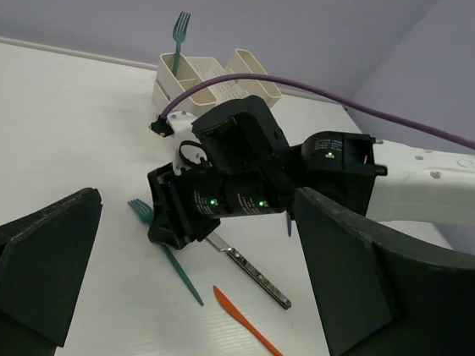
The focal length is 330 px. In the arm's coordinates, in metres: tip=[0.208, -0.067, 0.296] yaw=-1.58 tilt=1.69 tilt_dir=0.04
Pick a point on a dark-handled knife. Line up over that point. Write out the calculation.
Dark-handled knife: at (260, 280)
Where the gripper would land: below the image
Error right in the image ~ 0.203 m
Error up in the image ~ 0.124 m
Image right, in the arm's axes = (cos(yaw), sin(yaw)) = (cos(-1.58), sin(-1.58)) = (-0.009, -1.000)
Image up, in the arm's axes = (-sin(yaw), cos(yaw)) = (1.000, -0.009)
Move = error right * image right + error up * image up = 0.203 * (-0.009, -1.000) + 0.124 * (1.000, -0.009) = (0.122, -0.204) m
Target = tip + move = (0.208, -0.067) + (0.122, -0.204) = (0.330, -0.271) m
Distance to move = sqrt(0.122**2 + (-0.204)**2) = 0.238 m
Lined up already (within 0.02 m)? 0.238 >= 0.02, so no
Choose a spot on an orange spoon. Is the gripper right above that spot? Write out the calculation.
Orange spoon: at (224, 301)
Where the gripper would land: below the image
Error right in the image ~ 0.147 m
Error up in the image ~ 0.087 m
Image right, in the arm's axes = (cos(yaw), sin(yaw)) = (cos(-1.58), sin(-1.58)) = (-0.009, -1.000)
Image up, in the arm's axes = (-sin(yaw), cos(yaw)) = (1.000, -0.009)
Move = error right * image right + error up * image up = 0.147 * (-0.009, -1.000) + 0.087 * (1.000, -0.009) = (0.086, -0.148) m
Target = tip + move = (0.208, -0.067) + (0.086, -0.148) = (0.294, -0.215) m
Distance to move = sqrt(0.086**2 + (-0.148)**2) = 0.171 m
Lined up (within 0.02 m)? 0.171 >= 0.02, so no
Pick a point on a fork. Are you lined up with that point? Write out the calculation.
Fork: at (181, 26)
Where the gripper would land: below the image
Error right in the image ~ 0.002 m
Error up in the image ~ 0.426 m
Image right, in the arm's axes = (cos(yaw), sin(yaw)) = (cos(-1.58), sin(-1.58)) = (-0.009, -1.000)
Image up, in the arm's axes = (-sin(yaw), cos(yaw)) = (1.000, -0.009)
Move = error right * image right + error up * image up = 0.002 * (-0.009, -1.000) + 0.426 * (1.000, -0.009) = (0.426, -0.006) m
Target = tip + move = (0.208, -0.067) + (0.426, -0.006) = (0.634, -0.073) m
Distance to move = sqrt(0.426**2 + (-0.006)**2) = 0.426 m
Lined up (within 0.02 m)? 0.426 >= 0.02, so no
